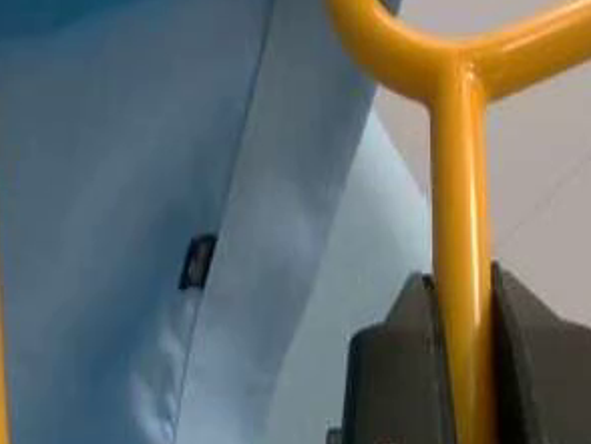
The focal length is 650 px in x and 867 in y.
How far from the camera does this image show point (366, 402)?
0.321ft

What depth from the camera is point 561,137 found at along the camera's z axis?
1.987 feet

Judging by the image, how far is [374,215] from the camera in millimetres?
545

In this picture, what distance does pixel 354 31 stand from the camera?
147 mm

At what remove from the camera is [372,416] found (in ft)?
0.313

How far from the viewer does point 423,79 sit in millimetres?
141
